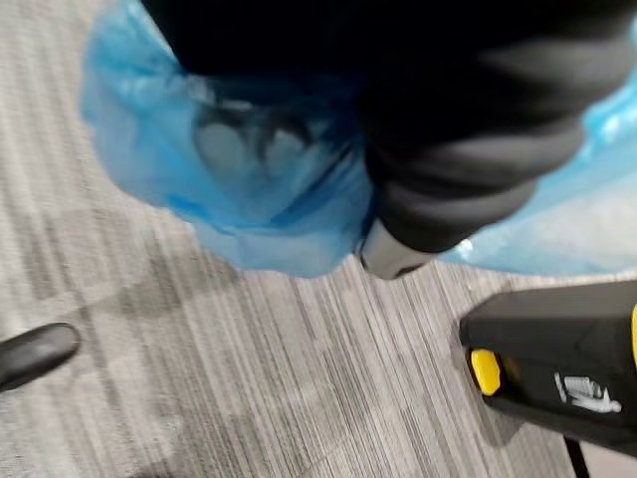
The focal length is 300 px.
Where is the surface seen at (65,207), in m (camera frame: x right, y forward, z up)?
(-0.433, 0.492, 0.066)

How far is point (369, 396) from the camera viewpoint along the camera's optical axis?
0.721 meters

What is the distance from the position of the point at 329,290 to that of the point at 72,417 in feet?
1.635

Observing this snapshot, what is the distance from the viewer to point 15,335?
0.441 m

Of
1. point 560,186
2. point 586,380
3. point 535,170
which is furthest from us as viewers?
point 586,380

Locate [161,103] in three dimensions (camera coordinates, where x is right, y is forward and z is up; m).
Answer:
(-0.051, 0.093, 0.045)

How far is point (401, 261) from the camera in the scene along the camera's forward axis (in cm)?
10.6

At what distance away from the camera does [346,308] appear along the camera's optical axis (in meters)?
0.724

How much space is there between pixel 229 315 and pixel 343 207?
1.779 ft

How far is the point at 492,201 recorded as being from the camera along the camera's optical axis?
0.231 feet

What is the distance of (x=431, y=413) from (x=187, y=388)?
0.629 m

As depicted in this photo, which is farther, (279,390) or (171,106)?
(279,390)

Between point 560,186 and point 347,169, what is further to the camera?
point 560,186

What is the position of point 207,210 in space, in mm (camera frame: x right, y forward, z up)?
(-43, 106, 13)

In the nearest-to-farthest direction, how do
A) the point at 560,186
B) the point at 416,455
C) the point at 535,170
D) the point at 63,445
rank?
the point at 535,170 < the point at 560,186 < the point at 63,445 < the point at 416,455

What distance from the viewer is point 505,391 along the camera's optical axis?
0.807 m

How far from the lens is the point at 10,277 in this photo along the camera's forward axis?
44.8cm

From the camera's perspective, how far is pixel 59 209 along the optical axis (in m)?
0.488

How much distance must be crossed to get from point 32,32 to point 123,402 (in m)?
0.650

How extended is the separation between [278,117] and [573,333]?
75.5cm

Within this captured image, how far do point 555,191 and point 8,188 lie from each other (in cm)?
68.3

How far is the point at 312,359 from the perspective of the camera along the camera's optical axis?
25.95 inches
